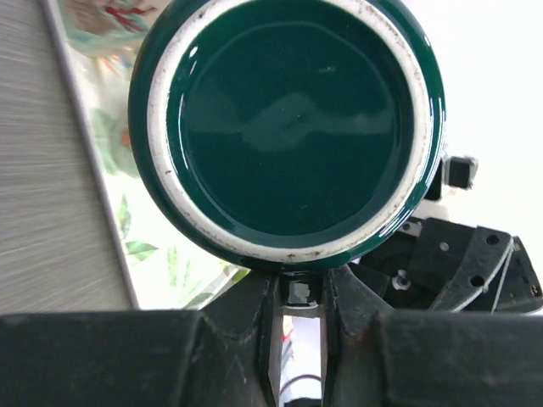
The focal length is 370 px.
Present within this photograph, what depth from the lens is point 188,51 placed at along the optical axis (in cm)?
10.0

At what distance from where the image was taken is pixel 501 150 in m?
0.698

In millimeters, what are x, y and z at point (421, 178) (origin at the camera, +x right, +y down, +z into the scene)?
(42, -7, 100)

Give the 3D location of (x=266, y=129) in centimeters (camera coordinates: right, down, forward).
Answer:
(-0.1, -2.2, 10.9)

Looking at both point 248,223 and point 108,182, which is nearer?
point 248,223

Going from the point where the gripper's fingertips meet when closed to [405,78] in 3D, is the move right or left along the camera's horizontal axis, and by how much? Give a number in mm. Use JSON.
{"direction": "right", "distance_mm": 24}

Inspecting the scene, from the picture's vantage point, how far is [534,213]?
692mm

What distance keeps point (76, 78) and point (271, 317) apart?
0.380 meters

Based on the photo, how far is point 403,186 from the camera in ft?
0.331

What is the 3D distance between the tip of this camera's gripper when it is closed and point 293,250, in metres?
0.045

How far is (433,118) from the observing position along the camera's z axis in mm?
97

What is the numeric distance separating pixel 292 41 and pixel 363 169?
42mm

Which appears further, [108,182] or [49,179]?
[108,182]

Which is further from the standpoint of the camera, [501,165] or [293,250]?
[501,165]

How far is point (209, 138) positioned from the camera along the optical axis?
11.0 centimetres

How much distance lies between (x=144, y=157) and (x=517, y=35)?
0.821m

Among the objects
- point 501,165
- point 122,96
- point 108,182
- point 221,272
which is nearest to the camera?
point 108,182

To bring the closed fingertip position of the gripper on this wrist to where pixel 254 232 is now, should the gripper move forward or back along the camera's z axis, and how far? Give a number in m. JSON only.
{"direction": "back", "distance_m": 0.037}

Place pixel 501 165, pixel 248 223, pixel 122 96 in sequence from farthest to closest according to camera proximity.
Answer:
pixel 501 165 → pixel 122 96 → pixel 248 223

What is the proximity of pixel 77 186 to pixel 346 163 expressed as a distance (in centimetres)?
33.8

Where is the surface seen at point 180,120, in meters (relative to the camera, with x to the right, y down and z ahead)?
(-0.026, -0.024, 0.109)

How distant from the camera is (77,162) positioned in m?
0.376

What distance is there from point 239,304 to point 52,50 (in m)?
0.382

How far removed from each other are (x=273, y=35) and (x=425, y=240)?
206 millimetres

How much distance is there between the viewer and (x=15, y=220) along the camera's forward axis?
0.312 meters

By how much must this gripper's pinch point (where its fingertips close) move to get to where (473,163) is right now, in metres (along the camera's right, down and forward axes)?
(0.141, -0.049, 0.115)

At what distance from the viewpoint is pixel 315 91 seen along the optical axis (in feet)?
0.348
